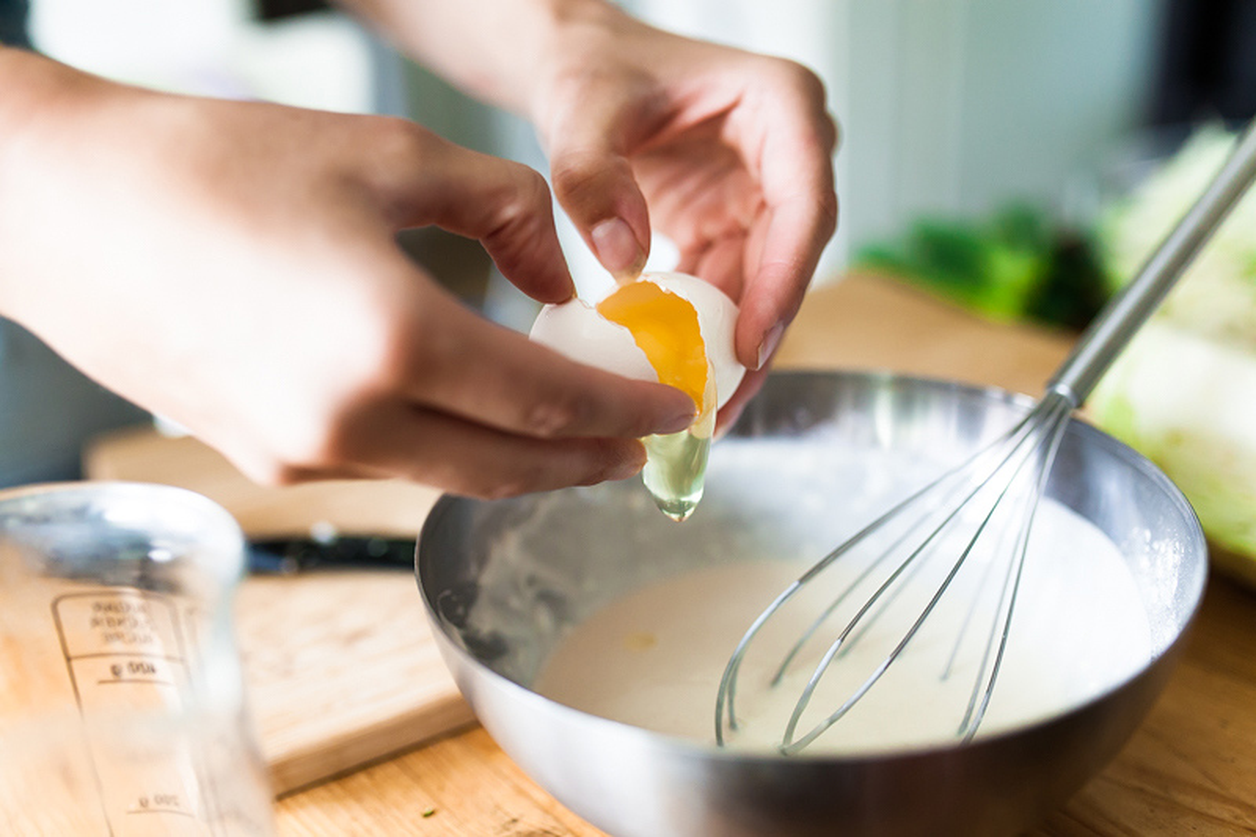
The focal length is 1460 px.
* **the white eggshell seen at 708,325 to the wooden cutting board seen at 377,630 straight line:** 170 millimeters
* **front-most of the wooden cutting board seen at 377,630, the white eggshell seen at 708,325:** the white eggshell
